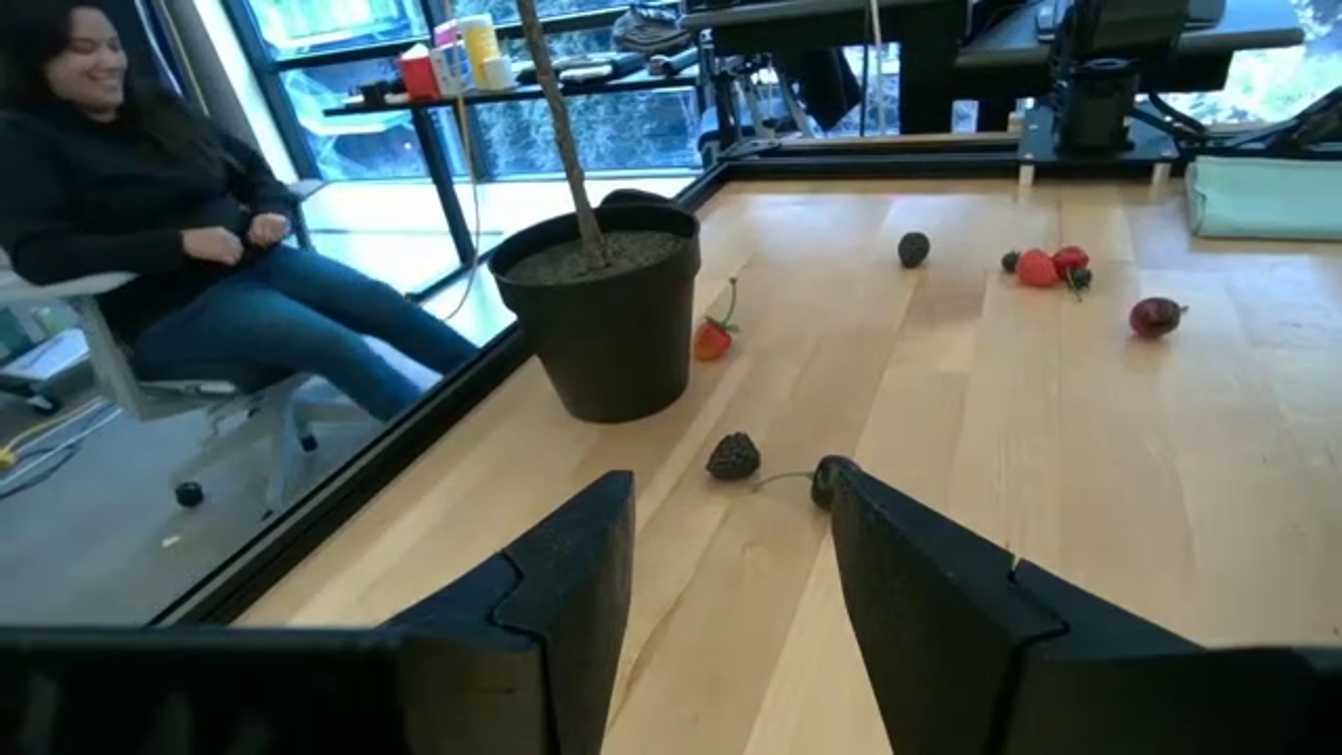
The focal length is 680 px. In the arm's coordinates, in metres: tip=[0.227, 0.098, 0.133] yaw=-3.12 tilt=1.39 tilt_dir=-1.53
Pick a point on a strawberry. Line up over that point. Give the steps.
Strawberry: pixel (716, 332)
Spot straight below the gripper: below the picture
Gap right in the picture ≈ -0.001 m
Gap up in the picture ≈ 0.310 m
Picture right, in the arm's axes = (cos(yaw), sin(yaw)) = (cos(-3.12), sin(-3.12)) = (-1.000, -0.022)
Picture up, in the arm's axes = (-sin(yaw), cos(yaw)) = (0.022, -1.000)
Move = gap right × picture right + gap up × picture up = -0.001 × (-1.000, -0.022) + 0.310 × (0.022, -1.000) = (0.008, -0.310) m
New position = tip + move = (0.227, 0.098) + (0.008, -0.310) = (0.235, -0.212) m
Length of the move = √(0.008² + (-0.310)²) = 0.310 m
Lined up to begin with (within 0.02 m)? 0.310 ≥ 0.02, so no
